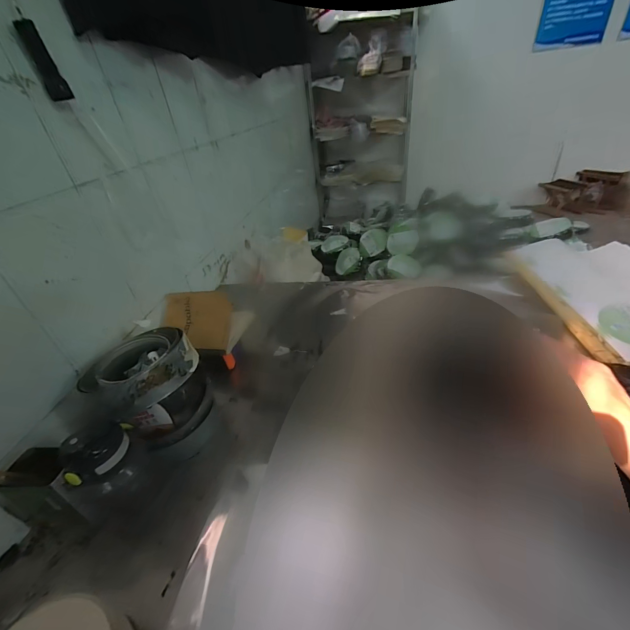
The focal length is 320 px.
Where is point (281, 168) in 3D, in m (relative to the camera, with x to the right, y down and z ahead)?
(-0.191, -0.853, 1.828)

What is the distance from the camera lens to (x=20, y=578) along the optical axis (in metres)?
0.451

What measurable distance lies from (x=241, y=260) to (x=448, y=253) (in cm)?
107.7

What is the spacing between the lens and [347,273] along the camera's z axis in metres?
1.582

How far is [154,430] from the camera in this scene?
559mm

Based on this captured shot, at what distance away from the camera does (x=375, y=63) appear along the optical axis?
2251 mm

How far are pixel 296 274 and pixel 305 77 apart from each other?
6.448 ft

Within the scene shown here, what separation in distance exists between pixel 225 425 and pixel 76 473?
0.889 ft

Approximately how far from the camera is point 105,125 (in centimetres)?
66.1

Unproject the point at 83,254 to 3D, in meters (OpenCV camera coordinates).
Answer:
(-0.439, -0.115, 0.607)

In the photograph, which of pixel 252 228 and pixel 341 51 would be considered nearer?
pixel 252 228

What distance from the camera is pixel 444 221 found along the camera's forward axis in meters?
1.676

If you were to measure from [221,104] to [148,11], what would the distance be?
358mm

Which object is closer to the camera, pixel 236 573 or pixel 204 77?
pixel 236 573

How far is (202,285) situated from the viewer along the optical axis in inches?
40.17

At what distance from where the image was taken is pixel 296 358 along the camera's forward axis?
2.629 ft

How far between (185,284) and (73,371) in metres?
0.410

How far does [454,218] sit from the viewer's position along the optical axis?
165.1 cm

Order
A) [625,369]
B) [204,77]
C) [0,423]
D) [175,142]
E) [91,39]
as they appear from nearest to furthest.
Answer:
[625,369] → [0,423] → [91,39] → [175,142] → [204,77]

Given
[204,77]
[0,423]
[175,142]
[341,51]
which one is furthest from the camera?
[341,51]

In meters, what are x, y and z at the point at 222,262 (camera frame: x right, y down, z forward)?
(-0.335, -0.189, 1.147)

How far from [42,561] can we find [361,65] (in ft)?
9.681

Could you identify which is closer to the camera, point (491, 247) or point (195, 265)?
point (195, 265)
